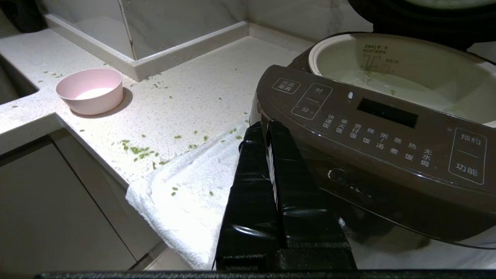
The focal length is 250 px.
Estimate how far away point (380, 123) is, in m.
0.188
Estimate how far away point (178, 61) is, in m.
0.645
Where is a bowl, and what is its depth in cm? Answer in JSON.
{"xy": [88, 89], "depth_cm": 54.6}
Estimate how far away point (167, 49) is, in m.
0.620
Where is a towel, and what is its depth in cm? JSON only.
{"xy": [178, 198], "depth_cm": 35.5}
